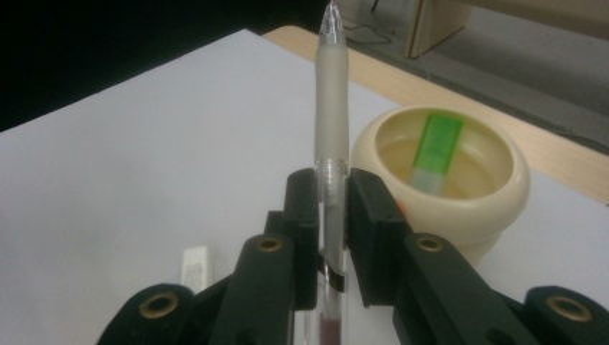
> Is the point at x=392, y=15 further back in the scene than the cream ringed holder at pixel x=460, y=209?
yes
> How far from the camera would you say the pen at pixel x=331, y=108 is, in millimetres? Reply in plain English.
The range from the camera to the pen at pixel x=331, y=108 is 89 millimetres.
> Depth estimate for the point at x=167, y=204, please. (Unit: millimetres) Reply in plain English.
The point at x=167, y=204 lies at roughly 287 millimetres from the camera.
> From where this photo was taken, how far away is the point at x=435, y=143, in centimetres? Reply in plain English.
Looking through the camera, the point at x=435, y=143 is about 20.7 centimetres away.
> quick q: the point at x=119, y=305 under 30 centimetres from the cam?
yes
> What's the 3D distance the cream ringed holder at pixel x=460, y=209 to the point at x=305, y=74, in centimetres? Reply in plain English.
As the crow flies, the cream ringed holder at pixel x=460, y=209 to the point at x=305, y=74 is 32.0 centimetres.
